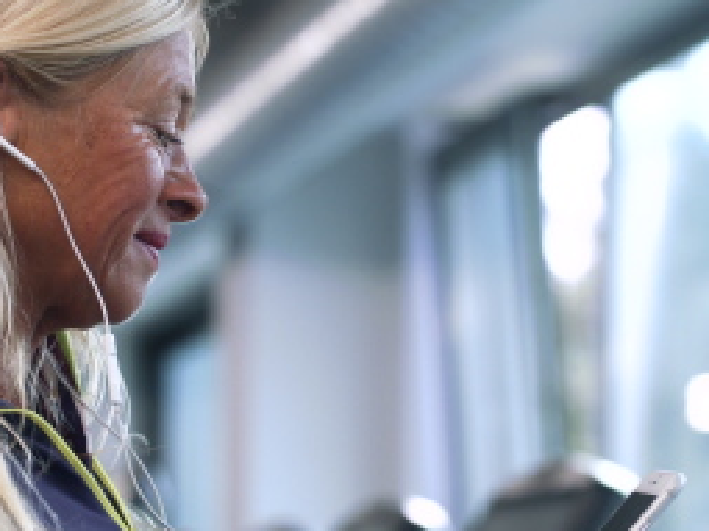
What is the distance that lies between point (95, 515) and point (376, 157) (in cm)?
726

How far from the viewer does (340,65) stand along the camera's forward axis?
566cm

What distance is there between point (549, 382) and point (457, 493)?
904 millimetres

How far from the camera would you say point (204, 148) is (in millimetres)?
7175

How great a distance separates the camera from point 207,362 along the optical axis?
11.5 m

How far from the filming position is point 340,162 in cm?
867

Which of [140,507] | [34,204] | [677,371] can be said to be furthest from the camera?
[677,371]

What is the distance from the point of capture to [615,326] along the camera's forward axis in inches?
264

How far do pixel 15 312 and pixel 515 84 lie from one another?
5.97 m

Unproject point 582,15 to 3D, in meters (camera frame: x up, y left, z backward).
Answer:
(0.81, -0.74, -6.35)

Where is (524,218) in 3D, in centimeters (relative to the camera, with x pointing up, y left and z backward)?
(18, -66, -760)

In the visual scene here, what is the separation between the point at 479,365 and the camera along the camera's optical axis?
26.1ft

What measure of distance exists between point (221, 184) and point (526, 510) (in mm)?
3653

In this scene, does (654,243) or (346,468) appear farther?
(346,468)

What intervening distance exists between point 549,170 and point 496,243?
51 centimetres

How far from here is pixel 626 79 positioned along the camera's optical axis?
6.79 meters

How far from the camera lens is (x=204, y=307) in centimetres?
1144

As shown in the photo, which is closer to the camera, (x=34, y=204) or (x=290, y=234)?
(x=34, y=204)

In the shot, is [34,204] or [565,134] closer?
[34,204]

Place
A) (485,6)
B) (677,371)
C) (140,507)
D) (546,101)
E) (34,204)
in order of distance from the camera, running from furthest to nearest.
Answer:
(546,101)
(677,371)
(485,6)
(140,507)
(34,204)

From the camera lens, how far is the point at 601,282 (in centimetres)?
677

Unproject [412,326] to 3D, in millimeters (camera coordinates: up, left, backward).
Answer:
(-259, -247, -8269)

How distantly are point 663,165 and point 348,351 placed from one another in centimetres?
242
